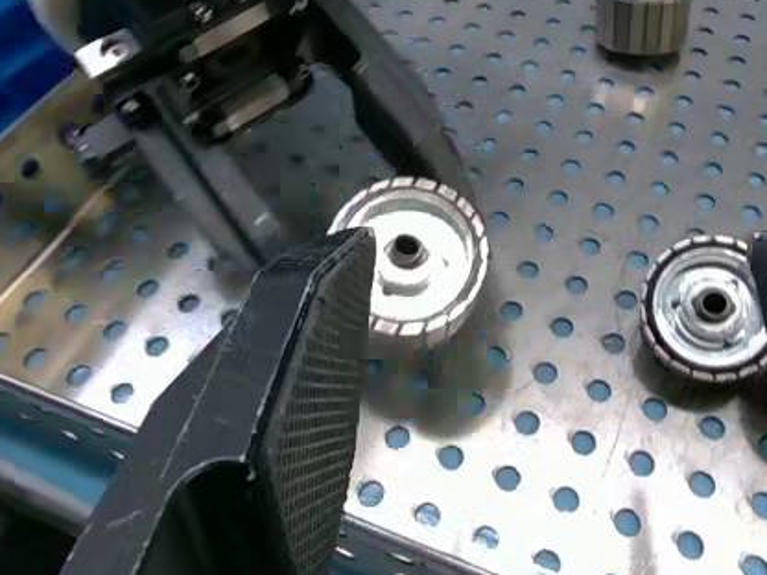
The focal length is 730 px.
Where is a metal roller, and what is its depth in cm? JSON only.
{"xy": [644, 6], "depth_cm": 27.4}
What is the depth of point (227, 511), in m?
0.061
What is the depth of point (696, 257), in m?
0.197
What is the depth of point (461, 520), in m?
0.179
